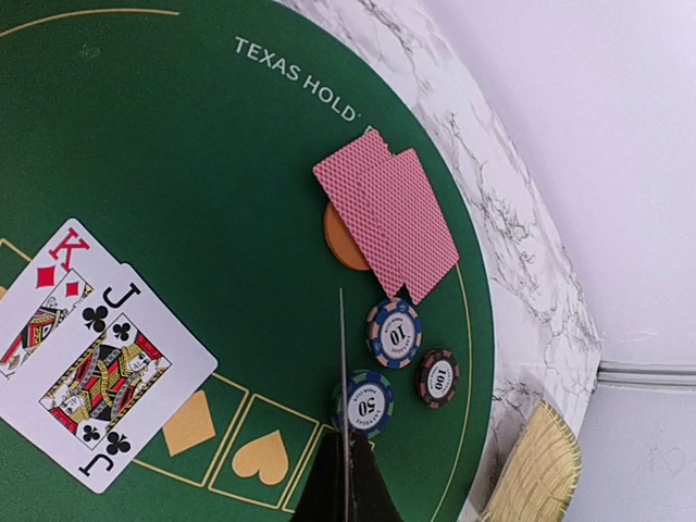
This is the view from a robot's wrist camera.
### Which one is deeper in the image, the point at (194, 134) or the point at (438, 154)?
The farther one is the point at (438, 154).

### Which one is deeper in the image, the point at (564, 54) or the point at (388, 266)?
The farther one is the point at (564, 54).

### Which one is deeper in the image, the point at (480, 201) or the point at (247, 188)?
The farther one is the point at (480, 201).

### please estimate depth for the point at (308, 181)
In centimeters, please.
The camera is 19.9 cm from the point at (308, 181).

